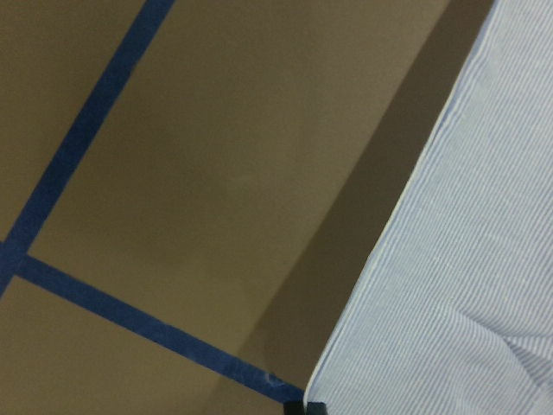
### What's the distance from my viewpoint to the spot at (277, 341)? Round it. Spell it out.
seven inches

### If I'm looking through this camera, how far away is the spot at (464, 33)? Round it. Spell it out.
seven inches

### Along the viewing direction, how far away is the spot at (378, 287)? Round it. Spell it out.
seven inches

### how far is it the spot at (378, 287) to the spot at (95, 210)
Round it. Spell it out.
five inches

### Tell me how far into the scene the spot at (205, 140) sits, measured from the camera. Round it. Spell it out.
seven inches

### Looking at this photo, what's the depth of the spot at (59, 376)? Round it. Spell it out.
seven inches

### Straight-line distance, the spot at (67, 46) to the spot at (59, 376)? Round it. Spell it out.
six inches

